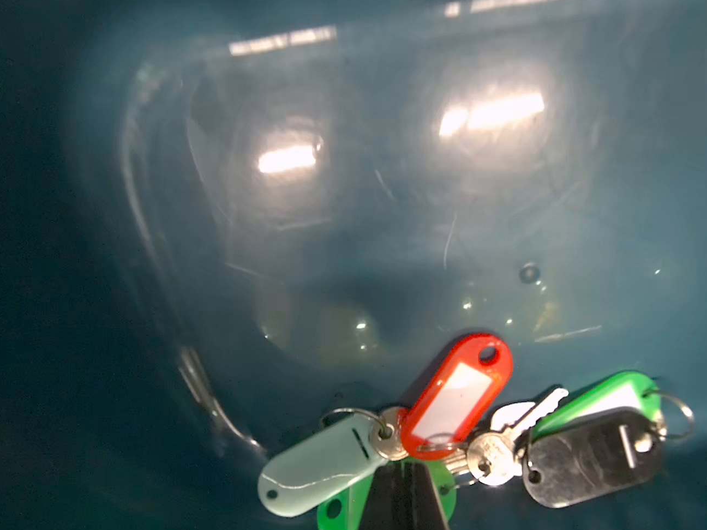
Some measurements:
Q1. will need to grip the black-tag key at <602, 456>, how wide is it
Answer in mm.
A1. 26 mm

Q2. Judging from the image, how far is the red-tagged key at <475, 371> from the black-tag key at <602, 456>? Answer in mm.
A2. 54 mm

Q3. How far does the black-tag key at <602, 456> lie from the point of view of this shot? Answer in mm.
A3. 125 mm

